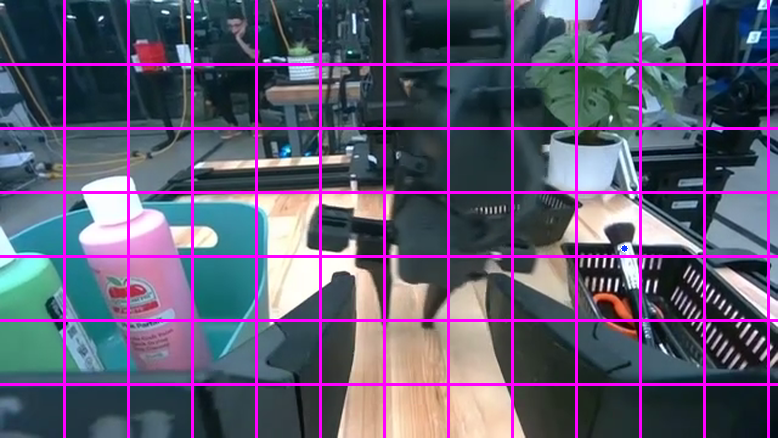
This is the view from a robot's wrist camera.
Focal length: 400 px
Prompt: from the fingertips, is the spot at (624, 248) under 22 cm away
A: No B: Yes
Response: A: No

